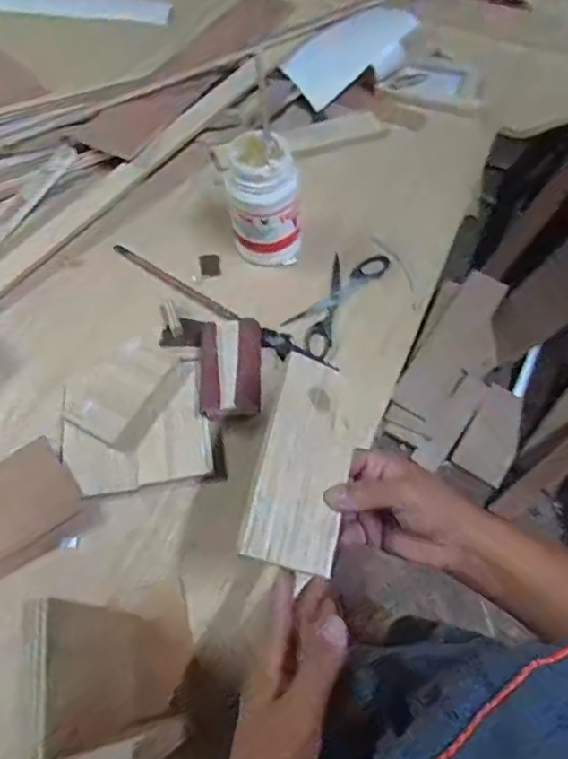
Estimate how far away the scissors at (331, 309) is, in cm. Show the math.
Edge pixels: (379, 254), (309, 354)
Real span across the line of sight ≈ 14.1 cm
Apparent span = √((379 - 309)² + (354 - 254)²) = 122 px
Focal length ≈ 520 px
Distance from the camera = focal length · real span / apparent span = 520 · 14.1 / 122 = 60.1 cm
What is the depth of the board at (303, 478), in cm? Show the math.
Edge pixels: (327, 366), (282, 567)
Real span across the line of sight ≈ 15.0 cm
Apparent span = √((327 - 282)² + (567 - 366)²) = 206 px
Distance from the camera = focal length · real span / apparent span = 520 · 15.0 / 206 = 37.9 cm
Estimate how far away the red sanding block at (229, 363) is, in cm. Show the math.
Edge pixels: (229, 321), (229, 418)
Real span across the line of sight ≈ 9.9 cm
Apparent span = 418 - 321 = 97 px
Distance from the camera = focal length · real span / apparent span = 520 · 9.9 / 97 = 53.1 cm
